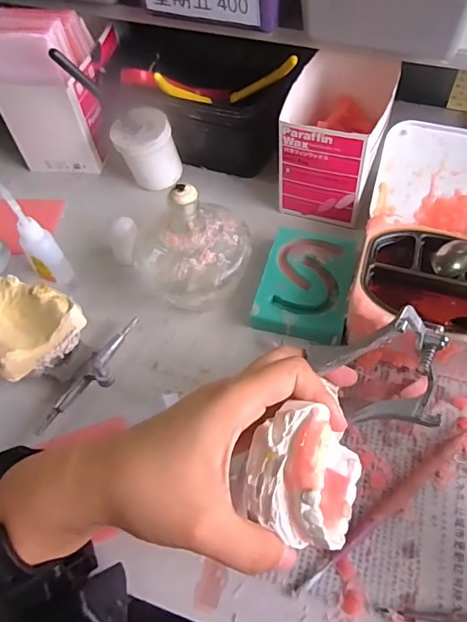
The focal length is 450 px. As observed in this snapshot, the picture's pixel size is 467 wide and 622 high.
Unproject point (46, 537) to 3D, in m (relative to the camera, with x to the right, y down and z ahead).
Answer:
(-0.090, 0.110, 0.247)

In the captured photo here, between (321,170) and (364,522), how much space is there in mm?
278

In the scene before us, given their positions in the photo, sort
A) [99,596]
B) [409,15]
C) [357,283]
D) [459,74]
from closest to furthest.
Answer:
1. [99,596]
2. [357,283]
3. [409,15]
4. [459,74]

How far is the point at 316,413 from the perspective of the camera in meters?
0.229

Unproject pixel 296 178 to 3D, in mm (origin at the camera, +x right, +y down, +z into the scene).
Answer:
(61, -127, 413)

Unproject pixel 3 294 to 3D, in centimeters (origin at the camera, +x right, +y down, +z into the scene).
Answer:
(-16.8, -1.5, 35.7)

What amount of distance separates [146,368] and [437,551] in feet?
0.766

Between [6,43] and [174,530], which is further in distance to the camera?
[6,43]

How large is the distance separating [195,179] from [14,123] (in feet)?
0.622

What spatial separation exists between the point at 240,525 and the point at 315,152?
296 mm

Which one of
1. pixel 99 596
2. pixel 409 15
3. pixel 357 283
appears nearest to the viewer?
pixel 99 596

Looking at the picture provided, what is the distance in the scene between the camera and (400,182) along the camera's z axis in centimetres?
39.5

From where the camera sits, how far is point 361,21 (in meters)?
0.374

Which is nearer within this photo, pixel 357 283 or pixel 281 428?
pixel 281 428

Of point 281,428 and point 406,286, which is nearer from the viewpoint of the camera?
point 281,428

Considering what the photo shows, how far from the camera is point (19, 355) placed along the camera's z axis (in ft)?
1.085

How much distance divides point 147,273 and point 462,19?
320mm

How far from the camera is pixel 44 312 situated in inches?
13.53

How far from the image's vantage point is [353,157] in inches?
14.50

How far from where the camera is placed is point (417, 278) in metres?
0.336

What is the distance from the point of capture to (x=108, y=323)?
39.8 centimetres

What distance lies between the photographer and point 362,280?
0.331 metres

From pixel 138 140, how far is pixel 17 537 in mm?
331
